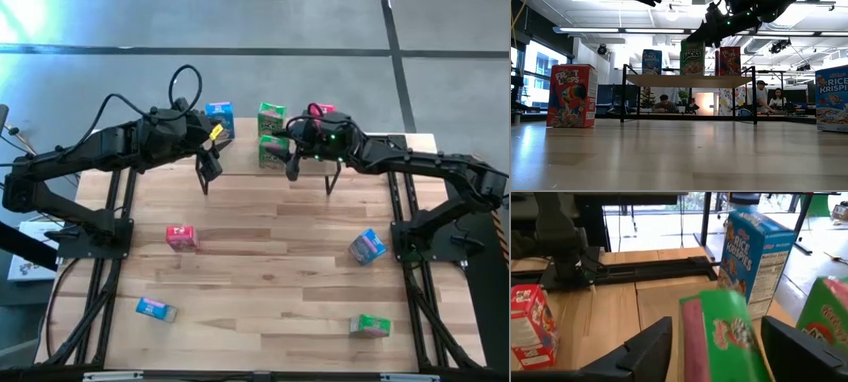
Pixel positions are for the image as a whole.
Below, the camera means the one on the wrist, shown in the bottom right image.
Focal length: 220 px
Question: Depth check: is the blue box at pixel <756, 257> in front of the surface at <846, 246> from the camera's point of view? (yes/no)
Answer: yes

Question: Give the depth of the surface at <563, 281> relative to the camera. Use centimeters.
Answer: 55.5 centimeters

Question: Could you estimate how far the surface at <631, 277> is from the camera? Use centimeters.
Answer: 59.8 centimeters

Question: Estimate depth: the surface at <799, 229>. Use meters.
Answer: 2.967 meters

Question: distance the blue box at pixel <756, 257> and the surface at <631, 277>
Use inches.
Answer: 16.9 inches

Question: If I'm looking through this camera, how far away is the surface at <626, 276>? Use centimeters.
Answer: 60.0 centimeters

